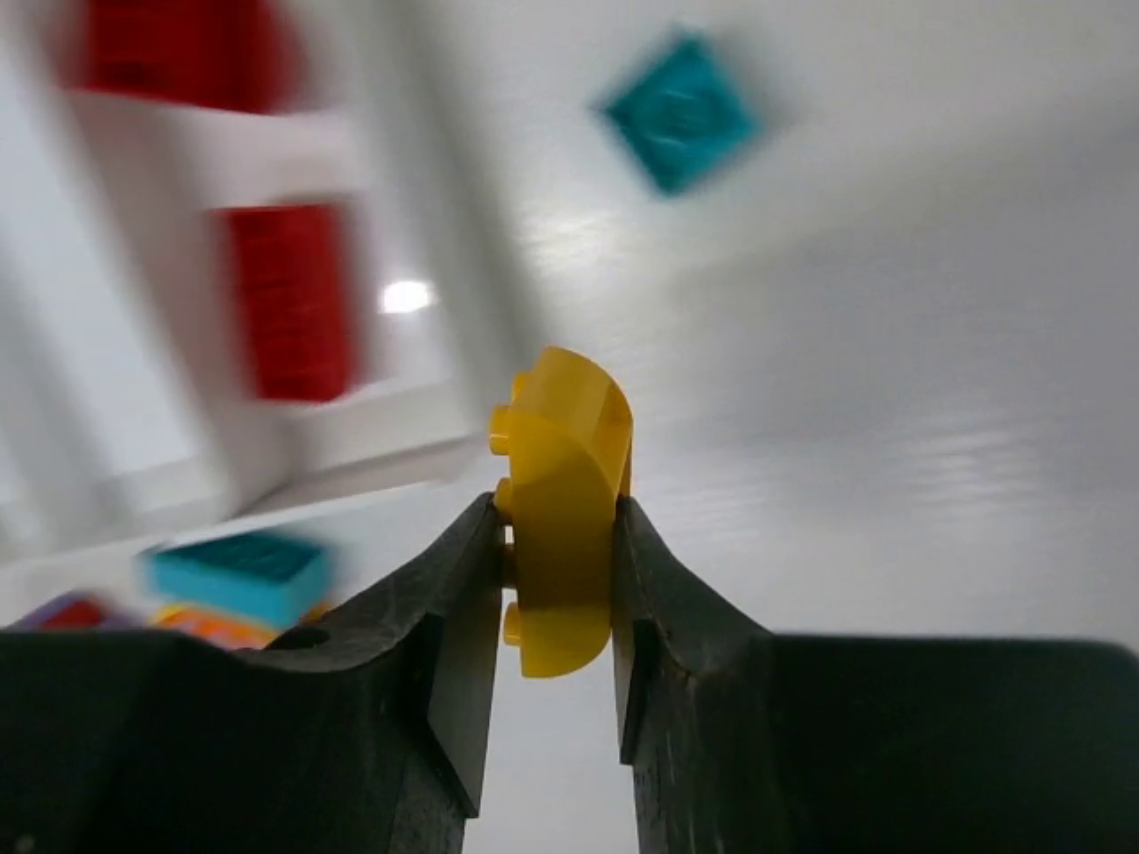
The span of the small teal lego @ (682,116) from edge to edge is 0.029 metres.
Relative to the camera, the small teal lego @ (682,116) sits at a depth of 0.174 metres.
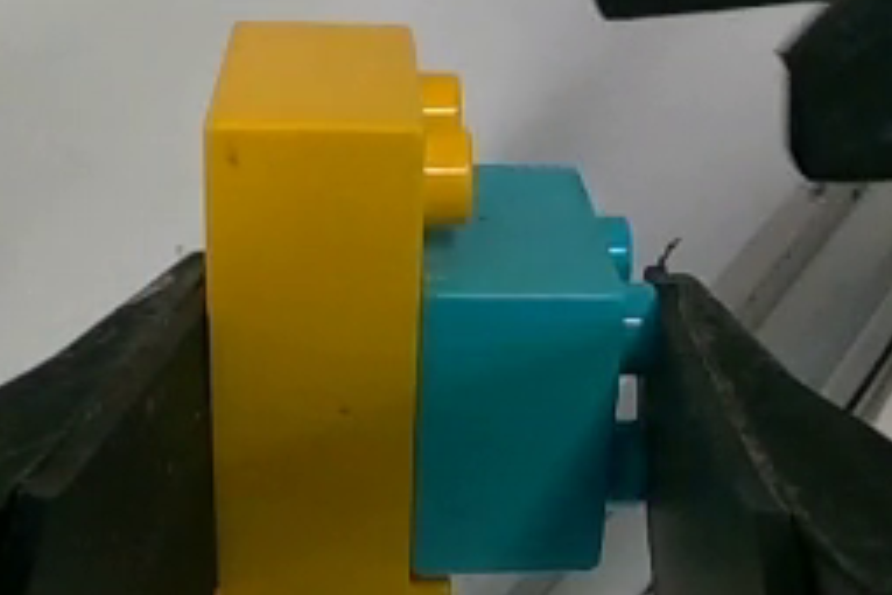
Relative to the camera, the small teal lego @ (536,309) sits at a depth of 0.126 metres.
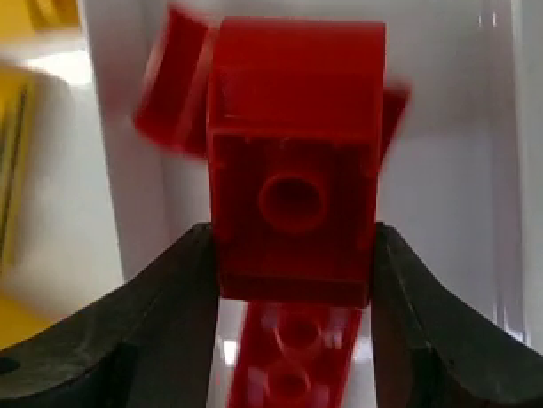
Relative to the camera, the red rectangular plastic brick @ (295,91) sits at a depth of 0.127 metres.
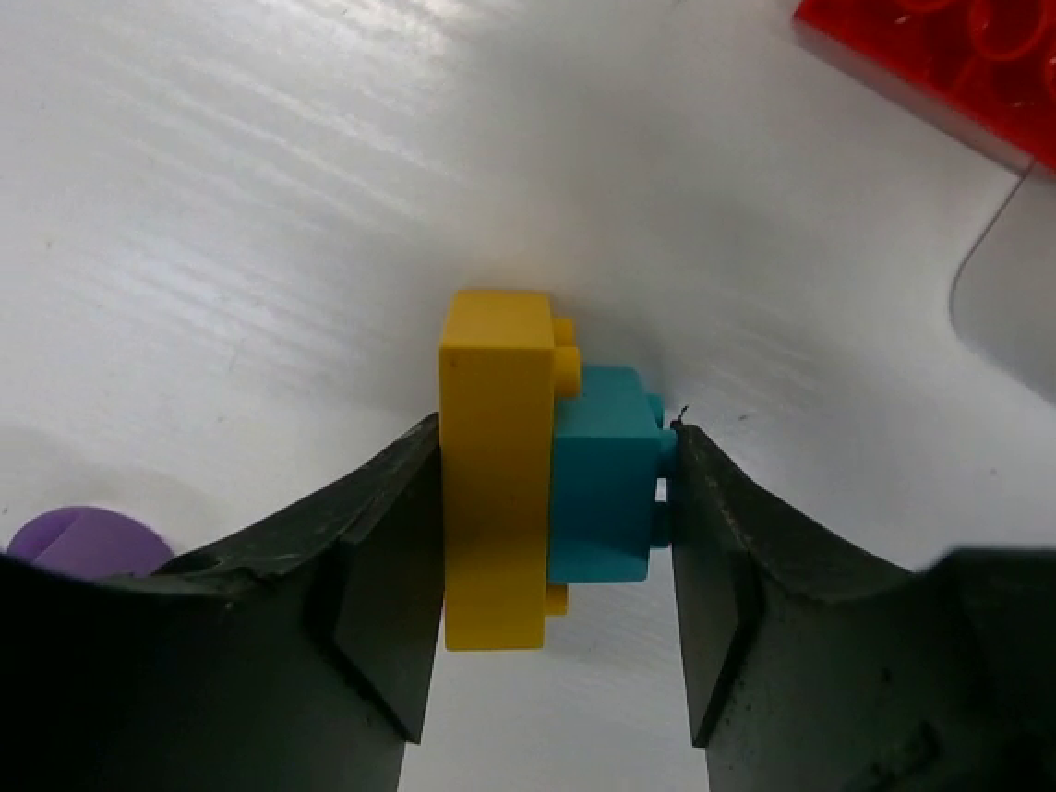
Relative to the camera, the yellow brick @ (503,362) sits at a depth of 0.118 metres.
